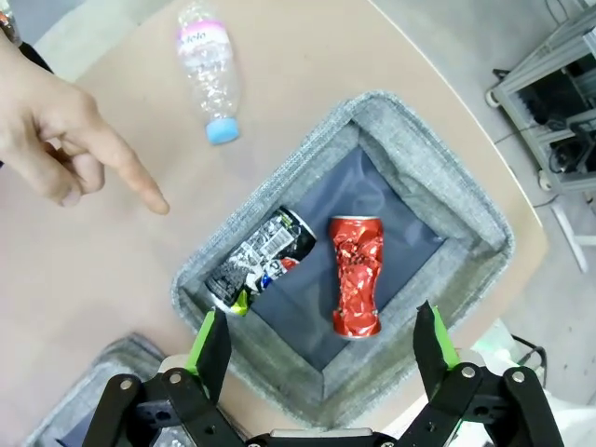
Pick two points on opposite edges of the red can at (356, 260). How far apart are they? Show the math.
True size ≈ 12.1 cm
Edges: (356, 216), (356, 338)
Size in pixels = 338 − 216 = 122 px
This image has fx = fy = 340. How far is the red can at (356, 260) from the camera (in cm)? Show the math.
Distance from the camera = focal length × true size / size in pixels = 340 × 12.1 / 122 = 33.7 cm
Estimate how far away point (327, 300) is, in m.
0.361
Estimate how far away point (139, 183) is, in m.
0.198
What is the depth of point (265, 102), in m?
0.360
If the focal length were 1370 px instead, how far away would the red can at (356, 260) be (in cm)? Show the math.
Distance from the camera = focal length × true size / size in pixels = 1370 × 12.1 / 122 = 135.9 cm
